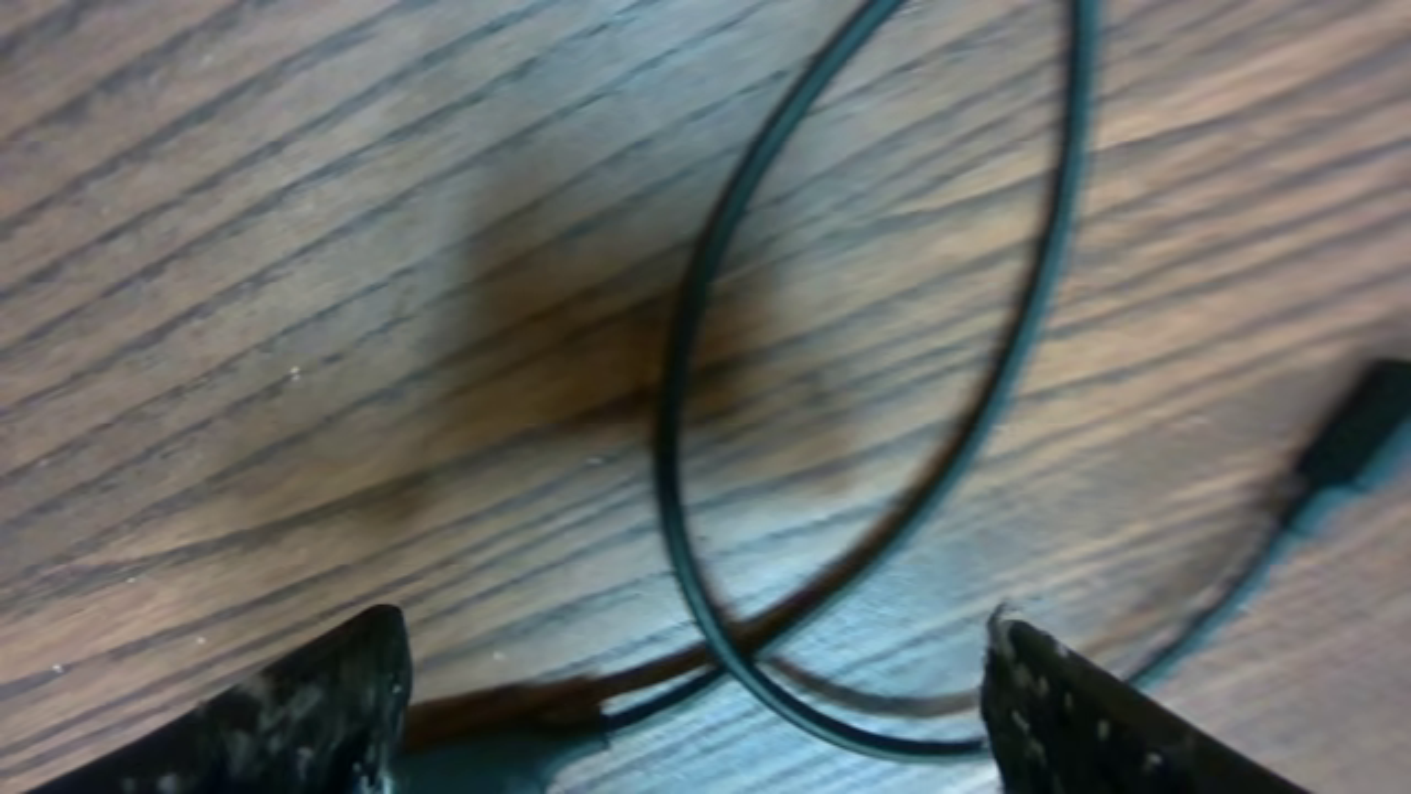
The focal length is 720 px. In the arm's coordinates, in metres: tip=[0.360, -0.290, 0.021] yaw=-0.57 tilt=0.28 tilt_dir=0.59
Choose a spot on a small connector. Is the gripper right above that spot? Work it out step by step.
Small connector: at (1354, 455)
Spot straight below the gripper: (684, 565)
Error right in the picture ≈ 0.121 m
Error up in the picture ≈ 0.018 m
Picture right, in the arm's axes = (cos(yaw), sin(yaw)) = (cos(-0.57), sin(-0.57)) = (0.842, -0.540)
Picture up, in the arm's axes = (-sin(yaw), cos(yaw)) = (0.540, 0.842)
Move = error right · picture right + error up · picture up = 0.121 · (0.842, -0.540) + 0.018 · (0.540, 0.842) = (0.112, -0.050) m
Target = tip + move = (0.360, -0.290) + (0.112, -0.050) = (0.472, -0.340) m
Length of the move = √(0.112² + (-0.050)²) = 0.123 m
Lined up (within 0.02 m)? 0.123 ≥ 0.02, so no
